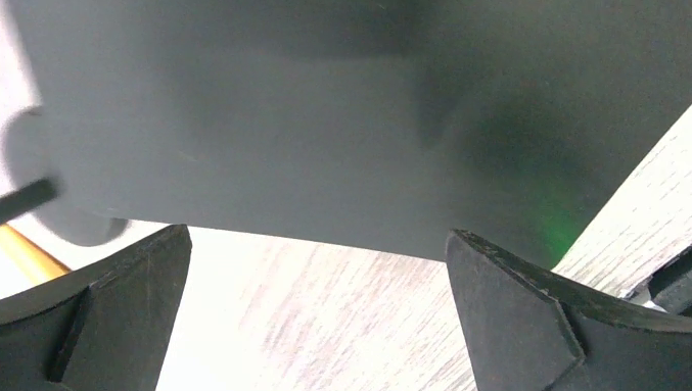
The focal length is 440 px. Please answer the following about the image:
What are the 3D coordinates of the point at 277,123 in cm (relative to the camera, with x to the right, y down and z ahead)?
(-3.4, -3.6, 21.6)

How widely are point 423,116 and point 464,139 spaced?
20 mm

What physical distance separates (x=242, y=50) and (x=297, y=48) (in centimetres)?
2.7

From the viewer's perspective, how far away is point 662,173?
0.587ft

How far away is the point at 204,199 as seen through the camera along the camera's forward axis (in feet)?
0.85

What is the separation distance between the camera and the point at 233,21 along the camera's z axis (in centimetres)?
19.2

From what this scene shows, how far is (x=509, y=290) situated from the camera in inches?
3.96

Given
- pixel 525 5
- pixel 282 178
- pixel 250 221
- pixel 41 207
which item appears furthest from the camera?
pixel 41 207

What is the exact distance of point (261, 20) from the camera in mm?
189

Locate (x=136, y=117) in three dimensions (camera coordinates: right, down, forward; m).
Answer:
(-0.118, -0.044, 0.240)

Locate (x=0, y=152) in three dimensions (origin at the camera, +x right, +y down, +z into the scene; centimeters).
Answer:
(-28.0, -3.4, 33.9)

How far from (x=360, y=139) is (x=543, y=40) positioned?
0.280 ft

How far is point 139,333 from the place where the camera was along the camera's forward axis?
0.352 feet

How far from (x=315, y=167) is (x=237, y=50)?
0.07 m

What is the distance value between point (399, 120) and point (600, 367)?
0.464ft

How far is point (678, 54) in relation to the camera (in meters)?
0.16

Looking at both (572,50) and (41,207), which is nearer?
(572,50)

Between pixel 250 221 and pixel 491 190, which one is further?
pixel 250 221

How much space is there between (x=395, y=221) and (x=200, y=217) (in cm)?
12.2

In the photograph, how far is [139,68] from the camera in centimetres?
22.1

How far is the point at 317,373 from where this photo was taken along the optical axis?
0.32 m

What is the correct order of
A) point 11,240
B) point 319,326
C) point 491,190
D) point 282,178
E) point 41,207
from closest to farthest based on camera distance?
1. point 491,190
2. point 282,178
3. point 319,326
4. point 41,207
5. point 11,240

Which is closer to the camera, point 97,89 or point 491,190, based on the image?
point 491,190
